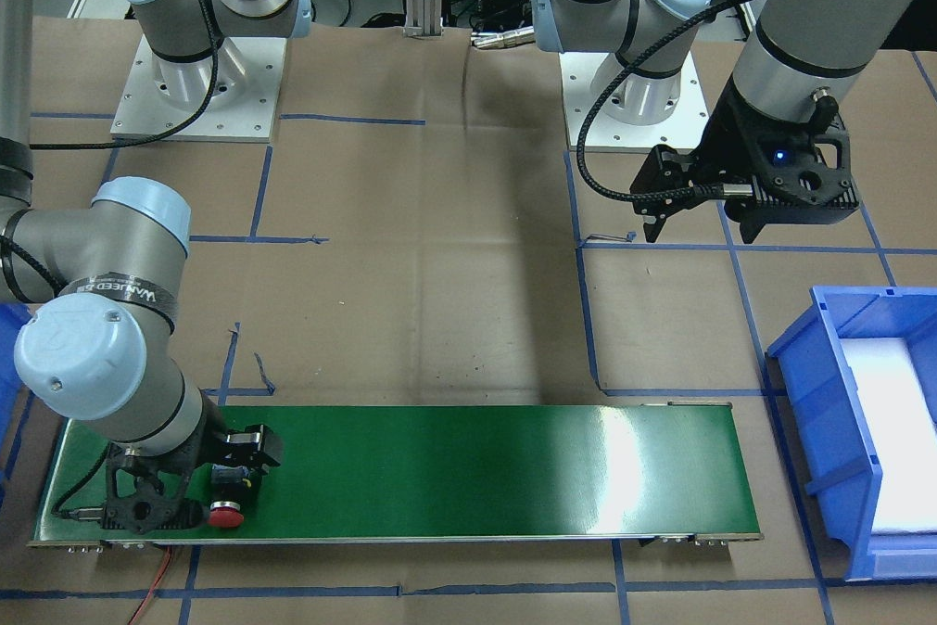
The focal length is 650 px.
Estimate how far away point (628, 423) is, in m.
0.774
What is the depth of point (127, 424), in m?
0.470
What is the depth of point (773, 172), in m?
0.427
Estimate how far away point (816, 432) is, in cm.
80.9
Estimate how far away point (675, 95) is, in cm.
109.0
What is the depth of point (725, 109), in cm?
46.9
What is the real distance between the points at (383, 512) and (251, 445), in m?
0.174
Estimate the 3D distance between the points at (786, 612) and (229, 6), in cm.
103.9
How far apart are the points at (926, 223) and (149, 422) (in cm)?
114.2
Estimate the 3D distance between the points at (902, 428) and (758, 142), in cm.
59.6
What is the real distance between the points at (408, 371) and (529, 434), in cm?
19.6
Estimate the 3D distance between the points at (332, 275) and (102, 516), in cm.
47.0
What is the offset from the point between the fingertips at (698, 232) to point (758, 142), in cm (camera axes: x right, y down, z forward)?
-1.7, -4.5, -16.2
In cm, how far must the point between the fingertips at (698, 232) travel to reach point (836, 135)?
17.3
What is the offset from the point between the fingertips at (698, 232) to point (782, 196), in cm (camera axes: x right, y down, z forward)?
-0.7, -0.6, -17.6
